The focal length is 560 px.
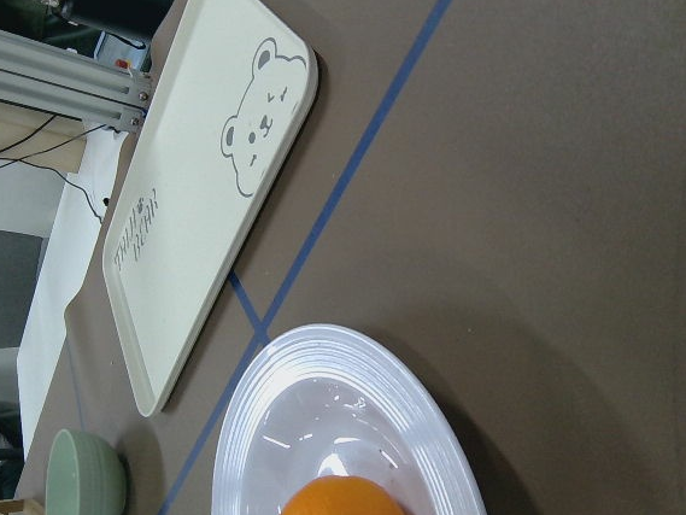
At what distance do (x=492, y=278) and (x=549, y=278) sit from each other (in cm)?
2.8

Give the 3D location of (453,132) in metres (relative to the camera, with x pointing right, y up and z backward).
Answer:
(0.056, 0.064, -0.285)

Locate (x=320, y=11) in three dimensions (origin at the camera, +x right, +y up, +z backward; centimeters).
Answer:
(-1.6, 17.3, -39.3)

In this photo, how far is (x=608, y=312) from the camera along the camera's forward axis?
0.705ft

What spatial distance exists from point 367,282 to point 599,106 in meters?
0.151

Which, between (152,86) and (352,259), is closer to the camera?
(352,259)

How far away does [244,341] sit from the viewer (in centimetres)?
42.4

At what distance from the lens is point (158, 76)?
0.618 metres

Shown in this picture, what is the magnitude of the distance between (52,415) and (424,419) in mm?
804

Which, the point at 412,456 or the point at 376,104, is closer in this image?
the point at 412,456

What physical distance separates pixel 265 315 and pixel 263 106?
0.163 m

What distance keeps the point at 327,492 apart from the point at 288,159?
0.235 m

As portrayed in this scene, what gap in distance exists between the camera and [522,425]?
9.31 inches

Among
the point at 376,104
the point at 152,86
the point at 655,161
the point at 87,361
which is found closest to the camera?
the point at 655,161

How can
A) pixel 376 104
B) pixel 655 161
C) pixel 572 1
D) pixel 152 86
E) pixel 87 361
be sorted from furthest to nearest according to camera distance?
pixel 87 361 > pixel 152 86 > pixel 376 104 > pixel 572 1 > pixel 655 161

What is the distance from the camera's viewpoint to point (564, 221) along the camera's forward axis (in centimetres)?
23.3

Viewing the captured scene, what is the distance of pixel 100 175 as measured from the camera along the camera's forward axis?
1.131m

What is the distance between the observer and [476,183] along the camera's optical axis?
0.271 m

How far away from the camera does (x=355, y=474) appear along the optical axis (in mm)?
295

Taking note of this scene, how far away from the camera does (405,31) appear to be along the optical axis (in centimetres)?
32.2

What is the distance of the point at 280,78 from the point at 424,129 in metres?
0.163

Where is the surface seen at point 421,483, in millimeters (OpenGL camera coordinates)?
(36, -104, -257)

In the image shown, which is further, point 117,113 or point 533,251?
point 117,113
